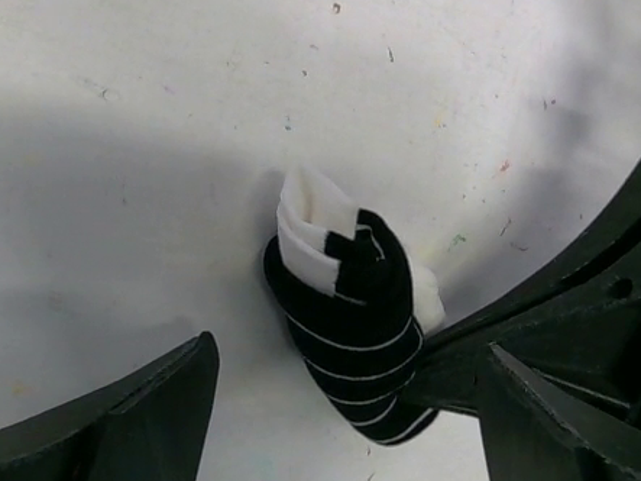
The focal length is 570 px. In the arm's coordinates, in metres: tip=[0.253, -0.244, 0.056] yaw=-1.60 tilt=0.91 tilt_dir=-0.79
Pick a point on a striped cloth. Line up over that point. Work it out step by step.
Striped cloth: pixel (359, 304)
Going straight down, the gripper lands at: (280, 322)
Gap right in the picture ≈ 0.013 m
Gap up in the picture ≈ 0.008 m
Picture right, in the arm's axes = (cos(yaw), sin(yaw)) = (cos(-1.60), sin(-1.60)) = (-0.029, -1.000)
Picture up, in the arm's axes = (-sin(yaw), cos(yaw)) = (1.000, -0.029)
Move = gap right · picture right + gap up · picture up = 0.013 · (-0.029, -1.000) + 0.008 · (1.000, -0.029) = (0.008, -0.013) m
Goal = tip + move = (0.253, -0.244) + (0.008, -0.013) = (0.261, -0.257) m
Distance to move = √(0.008² + (-0.013)²) = 0.015 m
Lined up to begin with (within 0.02 m)? 0.015 < 0.02, so yes
